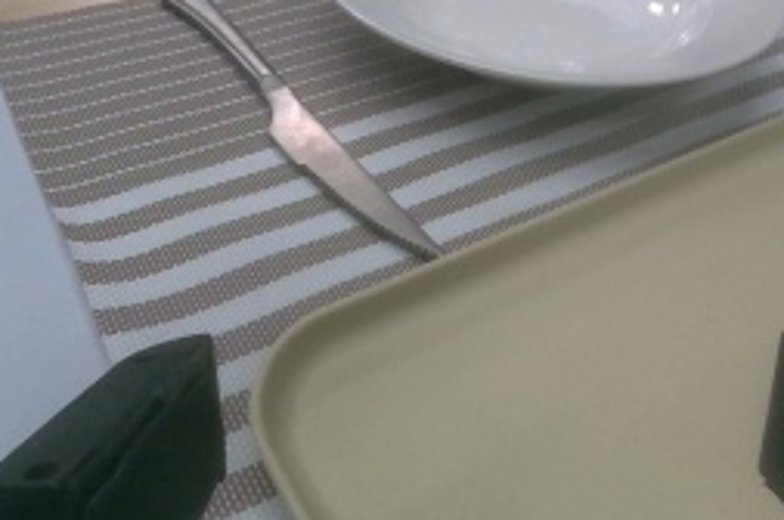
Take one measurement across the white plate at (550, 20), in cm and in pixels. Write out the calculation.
Physical size ≈ 17.6 cm
Edge pixels: (361, 20), (782, 20)
Size in the image = 782 - 361 = 421 px
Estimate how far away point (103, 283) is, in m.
0.212
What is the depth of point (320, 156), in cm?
25.7
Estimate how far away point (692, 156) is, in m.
0.250
